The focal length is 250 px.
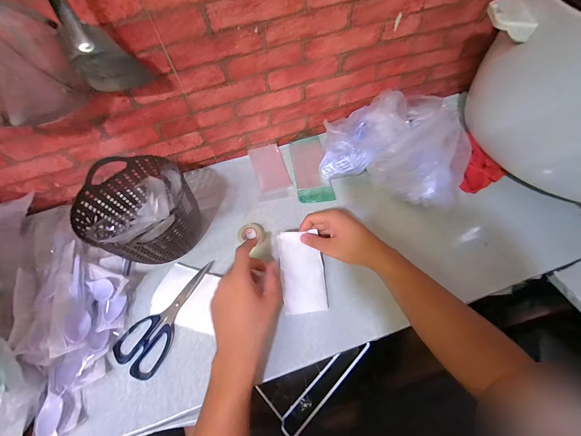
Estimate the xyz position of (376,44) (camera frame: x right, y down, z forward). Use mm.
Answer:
(159, -322, 457)

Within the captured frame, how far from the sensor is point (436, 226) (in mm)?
429

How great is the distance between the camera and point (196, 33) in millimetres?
344

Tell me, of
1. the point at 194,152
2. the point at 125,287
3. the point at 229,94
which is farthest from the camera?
the point at 194,152

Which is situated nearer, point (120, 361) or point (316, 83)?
point (120, 361)

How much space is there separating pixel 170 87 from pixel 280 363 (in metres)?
0.46

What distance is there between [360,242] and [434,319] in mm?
137

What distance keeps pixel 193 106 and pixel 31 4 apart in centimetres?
20.1

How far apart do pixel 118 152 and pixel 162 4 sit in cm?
25.8

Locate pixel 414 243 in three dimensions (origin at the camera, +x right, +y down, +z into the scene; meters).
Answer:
(0.225, 0.046, 0.444)

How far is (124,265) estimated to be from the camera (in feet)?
1.41

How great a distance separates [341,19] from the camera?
39.9 cm

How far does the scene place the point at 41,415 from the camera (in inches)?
12.38

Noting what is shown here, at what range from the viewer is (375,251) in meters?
0.35

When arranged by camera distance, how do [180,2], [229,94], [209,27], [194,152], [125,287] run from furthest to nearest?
[194,152], [229,94], [125,287], [209,27], [180,2]

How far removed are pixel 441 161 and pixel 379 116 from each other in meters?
0.13

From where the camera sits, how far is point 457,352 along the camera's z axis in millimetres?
307

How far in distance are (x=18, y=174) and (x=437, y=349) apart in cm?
70.8

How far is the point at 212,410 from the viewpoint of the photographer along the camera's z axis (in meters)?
0.27

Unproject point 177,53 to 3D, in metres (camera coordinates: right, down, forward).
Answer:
(-0.164, -0.239, 0.356)

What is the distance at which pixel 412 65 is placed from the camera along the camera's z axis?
54.3cm

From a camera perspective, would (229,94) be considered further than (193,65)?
Yes

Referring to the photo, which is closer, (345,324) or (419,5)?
(345,324)
